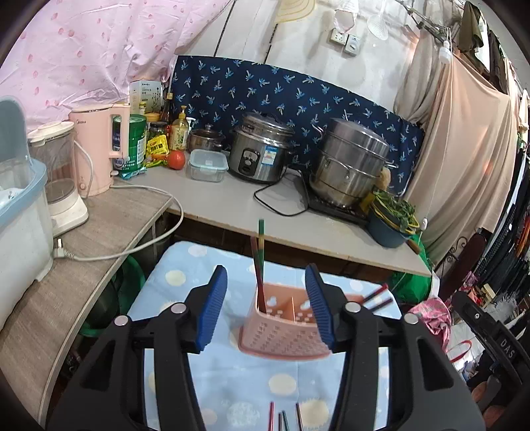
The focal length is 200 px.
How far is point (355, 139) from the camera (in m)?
0.630
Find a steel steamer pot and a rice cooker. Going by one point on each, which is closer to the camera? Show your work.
Steel steamer pot: pixel (351, 162), depth ≈ 66.6 cm
Rice cooker: pixel (260, 153), depth ≈ 74.3 cm
Comparison: 66.6 < 74.3
Closer to the camera: steel steamer pot
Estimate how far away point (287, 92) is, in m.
0.860
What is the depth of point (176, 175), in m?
0.700
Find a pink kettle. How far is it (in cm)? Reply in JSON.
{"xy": [99, 149], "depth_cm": 38.2}
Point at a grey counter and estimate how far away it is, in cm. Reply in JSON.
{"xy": [232, 199], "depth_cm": 67.3}
